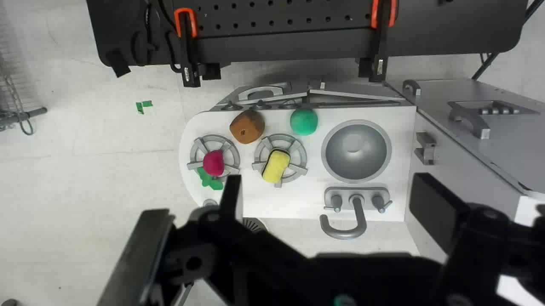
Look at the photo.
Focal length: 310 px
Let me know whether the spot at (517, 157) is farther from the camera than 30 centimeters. Yes
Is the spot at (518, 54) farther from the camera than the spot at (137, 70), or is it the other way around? The spot at (137, 70)
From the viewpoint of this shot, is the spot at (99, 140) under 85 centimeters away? No
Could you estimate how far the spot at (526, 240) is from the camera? ~11.2 centimeters
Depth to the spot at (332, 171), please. ~78.0 centimeters
